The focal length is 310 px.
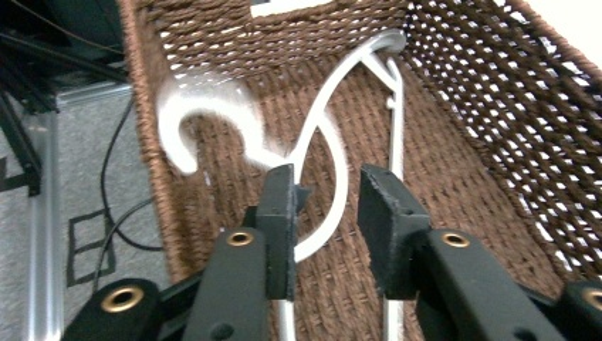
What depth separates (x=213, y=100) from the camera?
0.322m

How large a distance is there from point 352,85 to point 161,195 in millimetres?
244

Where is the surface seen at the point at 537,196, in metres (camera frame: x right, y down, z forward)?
(0.197, 0.022, 0.255)

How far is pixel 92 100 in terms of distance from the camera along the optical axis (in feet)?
4.818

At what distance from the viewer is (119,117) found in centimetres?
142.6

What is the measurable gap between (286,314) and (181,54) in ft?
0.805

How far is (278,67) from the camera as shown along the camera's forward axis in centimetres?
34.2

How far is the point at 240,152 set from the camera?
11.58 inches

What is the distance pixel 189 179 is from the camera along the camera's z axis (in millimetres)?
219

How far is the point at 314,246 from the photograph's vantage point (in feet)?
0.823

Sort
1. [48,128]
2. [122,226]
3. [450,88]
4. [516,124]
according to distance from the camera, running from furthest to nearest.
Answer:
[48,128] → [122,226] → [450,88] → [516,124]

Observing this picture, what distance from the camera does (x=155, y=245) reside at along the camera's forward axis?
3.723ft

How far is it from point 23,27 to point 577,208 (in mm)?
1712

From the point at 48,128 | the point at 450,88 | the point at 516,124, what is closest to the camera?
the point at 516,124

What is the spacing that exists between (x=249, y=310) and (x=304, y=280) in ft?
0.670

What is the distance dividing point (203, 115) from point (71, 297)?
3.772 feet

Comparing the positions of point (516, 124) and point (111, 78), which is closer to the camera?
point (516, 124)

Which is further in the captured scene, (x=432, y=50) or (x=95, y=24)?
(x=95, y=24)

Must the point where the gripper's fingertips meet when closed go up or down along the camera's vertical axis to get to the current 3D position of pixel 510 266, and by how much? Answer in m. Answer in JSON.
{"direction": "down", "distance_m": 0.071}

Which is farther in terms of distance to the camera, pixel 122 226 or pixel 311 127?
pixel 122 226

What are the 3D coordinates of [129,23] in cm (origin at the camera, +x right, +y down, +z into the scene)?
(-11.3, -9.7, 20.2)

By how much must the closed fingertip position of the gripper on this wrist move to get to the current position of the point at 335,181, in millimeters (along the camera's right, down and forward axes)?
(22, 2, 169)

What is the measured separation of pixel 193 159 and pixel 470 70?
0.264 metres

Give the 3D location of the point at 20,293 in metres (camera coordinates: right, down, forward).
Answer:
(-0.976, 0.426, 1.066)

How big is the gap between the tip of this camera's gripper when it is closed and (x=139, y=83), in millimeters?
137

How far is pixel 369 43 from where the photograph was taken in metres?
0.327

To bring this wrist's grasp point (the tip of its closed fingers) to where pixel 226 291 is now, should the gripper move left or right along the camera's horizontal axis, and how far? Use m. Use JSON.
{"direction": "left", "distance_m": 0.023}
